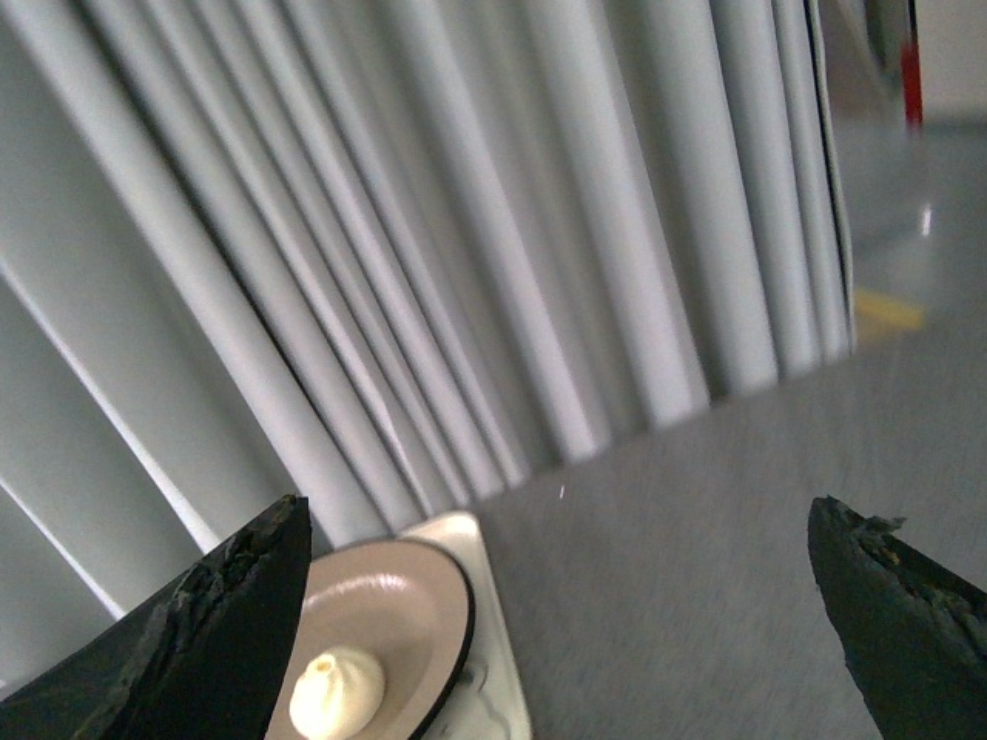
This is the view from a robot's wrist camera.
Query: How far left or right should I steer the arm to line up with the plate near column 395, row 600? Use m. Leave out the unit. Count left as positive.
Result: 0.089
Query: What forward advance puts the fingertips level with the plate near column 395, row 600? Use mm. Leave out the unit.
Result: 263
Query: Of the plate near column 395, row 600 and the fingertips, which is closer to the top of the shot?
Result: the fingertips
